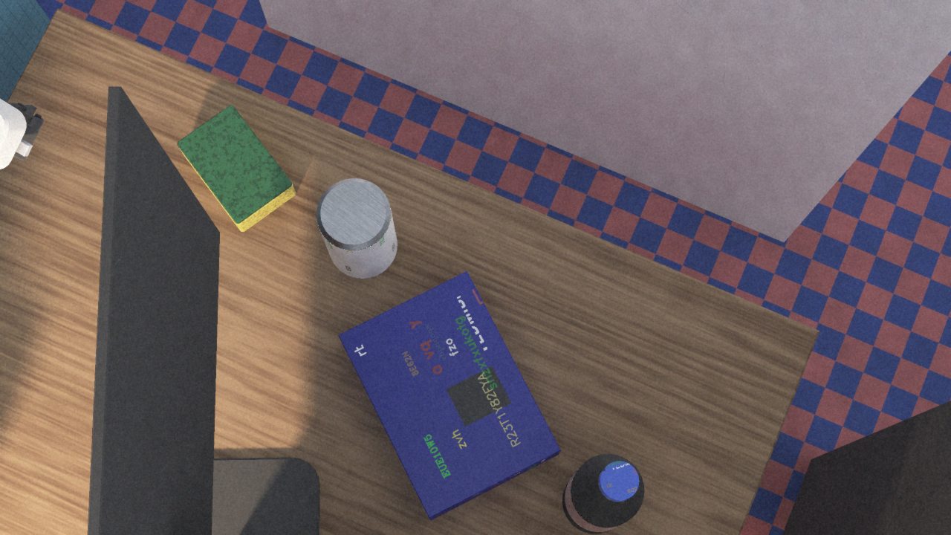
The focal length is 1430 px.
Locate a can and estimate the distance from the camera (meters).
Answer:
[357, 227], 1.261 meters

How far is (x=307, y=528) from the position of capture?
131.1cm

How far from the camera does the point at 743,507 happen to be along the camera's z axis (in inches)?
52.24

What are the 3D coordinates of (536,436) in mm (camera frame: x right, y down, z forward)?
(56, 154, 1301)

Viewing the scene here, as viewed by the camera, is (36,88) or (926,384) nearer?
(36,88)

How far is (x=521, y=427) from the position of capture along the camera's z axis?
1.303 meters

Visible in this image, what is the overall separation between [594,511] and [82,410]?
0.502 meters

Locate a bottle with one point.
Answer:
(603, 494)

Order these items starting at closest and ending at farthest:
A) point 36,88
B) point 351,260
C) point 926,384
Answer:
point 351,260, point 36,88, point 926,384

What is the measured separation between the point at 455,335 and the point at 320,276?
0.151 metres

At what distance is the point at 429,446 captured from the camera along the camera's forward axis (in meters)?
1.299

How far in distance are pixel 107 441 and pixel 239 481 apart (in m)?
0.460

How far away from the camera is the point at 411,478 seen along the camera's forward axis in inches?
50.88

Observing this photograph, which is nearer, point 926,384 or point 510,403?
point 510,403

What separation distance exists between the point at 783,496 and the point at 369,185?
0.997 meters

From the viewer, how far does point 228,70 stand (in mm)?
2160

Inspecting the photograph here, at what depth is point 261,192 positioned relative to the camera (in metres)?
1.356

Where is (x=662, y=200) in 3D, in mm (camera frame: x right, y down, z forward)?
(276, -98, 2116)

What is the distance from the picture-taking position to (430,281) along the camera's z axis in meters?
1.375
